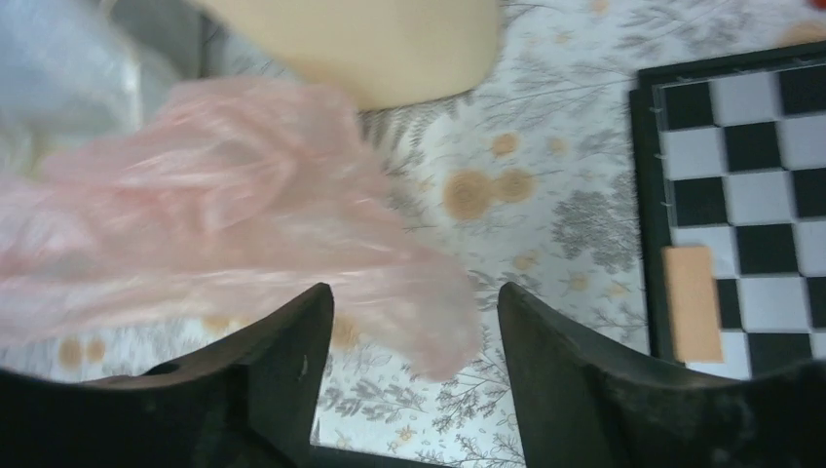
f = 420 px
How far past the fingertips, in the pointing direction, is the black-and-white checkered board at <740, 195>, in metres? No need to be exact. approx. 0.12 m
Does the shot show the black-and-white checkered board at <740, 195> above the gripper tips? yes
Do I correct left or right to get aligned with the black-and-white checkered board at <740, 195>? right
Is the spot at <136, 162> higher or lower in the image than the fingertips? higher
